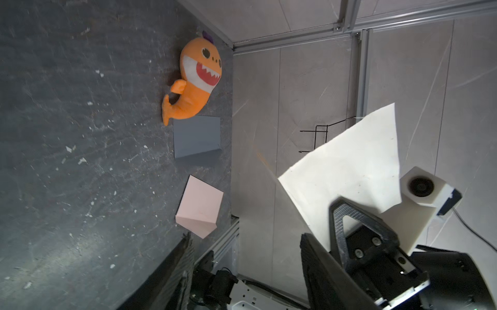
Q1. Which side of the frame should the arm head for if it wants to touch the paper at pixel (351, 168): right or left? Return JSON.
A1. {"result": "right"}

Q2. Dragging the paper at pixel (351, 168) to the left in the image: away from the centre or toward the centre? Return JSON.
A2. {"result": "toward the centre"}

